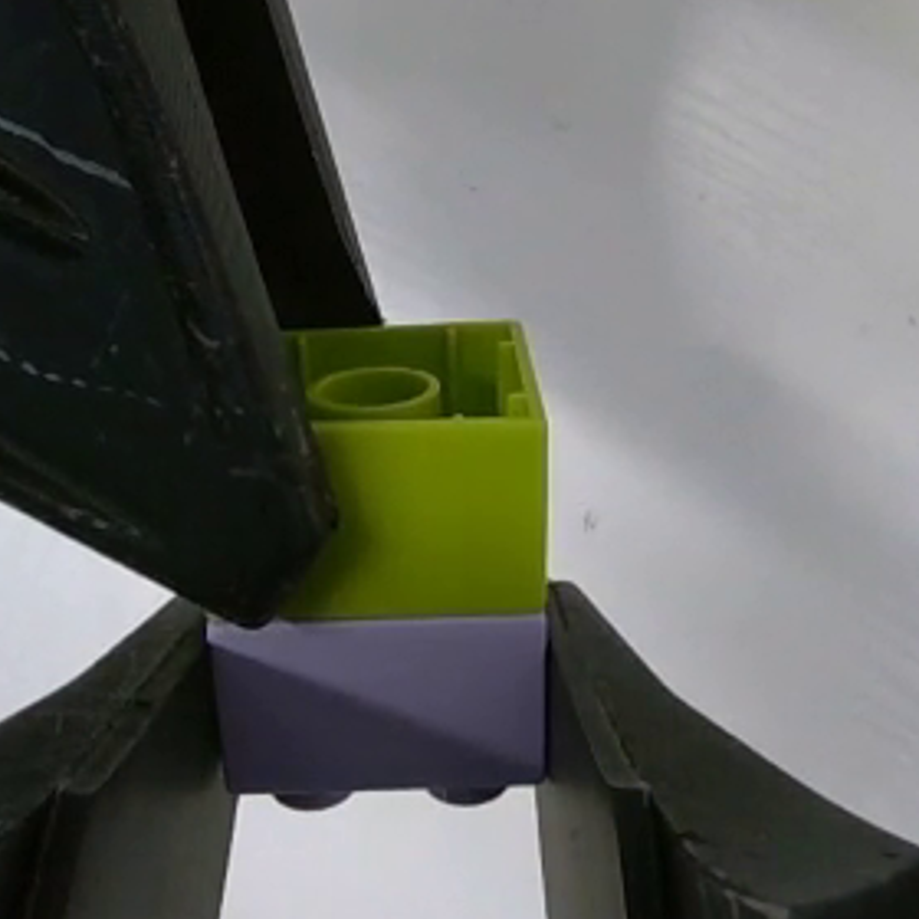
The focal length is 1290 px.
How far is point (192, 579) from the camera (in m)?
0.11
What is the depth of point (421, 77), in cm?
28.2
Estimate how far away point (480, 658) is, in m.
0.12
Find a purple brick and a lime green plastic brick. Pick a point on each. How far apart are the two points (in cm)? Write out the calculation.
Purple brick: at (349, 704), depth ≈ 12.3 cm
Lime green plastic brick: at (428, 418), depth ≈ 12.2 cm
Offset across the image ≈ 2.8 cm
Depth offset = 12.3 - 12.2 = 0.1 cm
Distance = √(offset across the image² + depth offset²) = √(2.8² + 0.1²) = 2.8 cm
